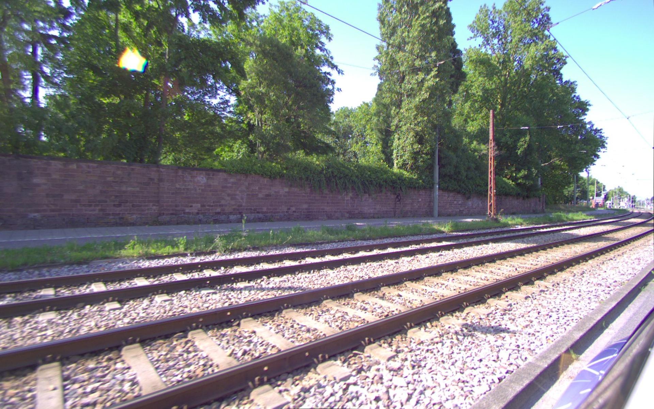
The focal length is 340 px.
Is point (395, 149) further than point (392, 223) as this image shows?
Yes

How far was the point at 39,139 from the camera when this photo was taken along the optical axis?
11872mm

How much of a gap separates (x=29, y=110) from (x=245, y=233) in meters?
7.89

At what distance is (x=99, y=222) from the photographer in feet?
39.8

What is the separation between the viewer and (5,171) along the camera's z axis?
10.5 metres

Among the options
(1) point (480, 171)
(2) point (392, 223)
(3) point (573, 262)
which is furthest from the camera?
(1) point (480, 171)

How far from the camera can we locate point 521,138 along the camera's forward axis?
35218 mm

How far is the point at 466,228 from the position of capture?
1735 cm

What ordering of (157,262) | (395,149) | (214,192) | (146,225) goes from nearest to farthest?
1. (157,262)
2. (146,225)
3. (214,192)
4. (395,149)

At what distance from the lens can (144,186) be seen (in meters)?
13.0

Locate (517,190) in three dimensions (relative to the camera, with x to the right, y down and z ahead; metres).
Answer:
(20.19, -0.99, 34.97)

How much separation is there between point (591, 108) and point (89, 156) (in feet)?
180

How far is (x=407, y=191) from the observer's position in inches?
921

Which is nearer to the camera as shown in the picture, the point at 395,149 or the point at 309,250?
the point at 309,250

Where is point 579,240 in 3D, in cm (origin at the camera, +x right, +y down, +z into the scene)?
(1025, 153, 1349)

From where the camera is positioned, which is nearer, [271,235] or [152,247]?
[152,247]

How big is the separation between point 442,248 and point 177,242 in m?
7.41

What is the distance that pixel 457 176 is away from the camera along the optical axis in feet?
91.1

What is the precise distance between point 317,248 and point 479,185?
24512 millimetres

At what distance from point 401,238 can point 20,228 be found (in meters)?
12.9

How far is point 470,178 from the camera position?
94.7 feet

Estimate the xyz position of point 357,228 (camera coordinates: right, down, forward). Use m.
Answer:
(1.37, 1.08, 13.43)

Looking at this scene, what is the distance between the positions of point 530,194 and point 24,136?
1689 inches
